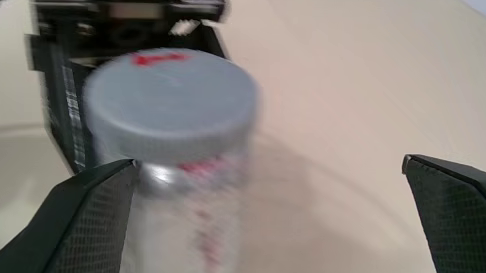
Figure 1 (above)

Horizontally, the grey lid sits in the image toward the left.
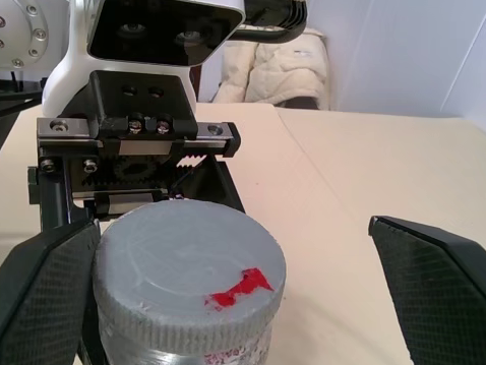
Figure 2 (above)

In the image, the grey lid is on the left.
